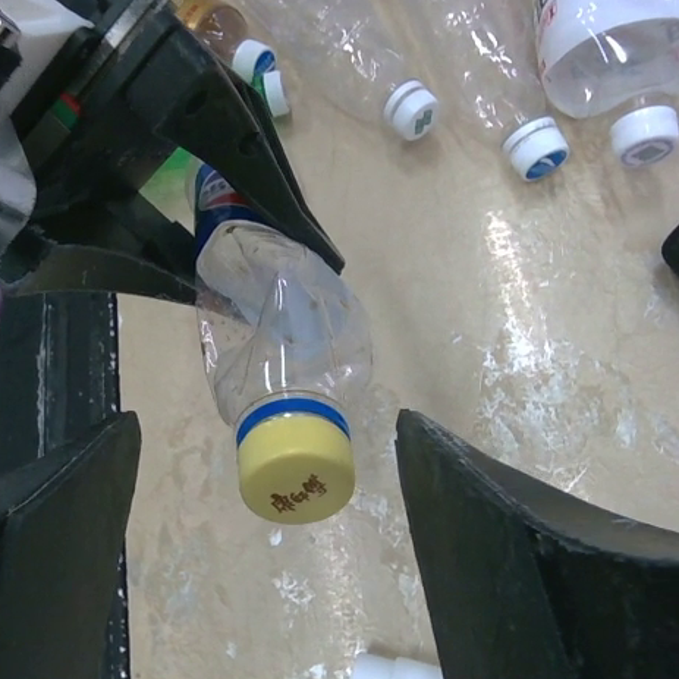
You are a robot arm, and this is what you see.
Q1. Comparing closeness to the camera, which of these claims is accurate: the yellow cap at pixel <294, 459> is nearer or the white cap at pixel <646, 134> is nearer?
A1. the yellow cap is nearer

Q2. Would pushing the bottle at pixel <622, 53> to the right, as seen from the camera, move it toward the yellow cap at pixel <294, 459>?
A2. no

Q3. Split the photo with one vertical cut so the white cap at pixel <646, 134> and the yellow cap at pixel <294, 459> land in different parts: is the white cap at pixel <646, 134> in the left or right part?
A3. right

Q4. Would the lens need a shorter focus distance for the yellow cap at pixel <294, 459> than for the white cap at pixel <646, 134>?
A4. yes

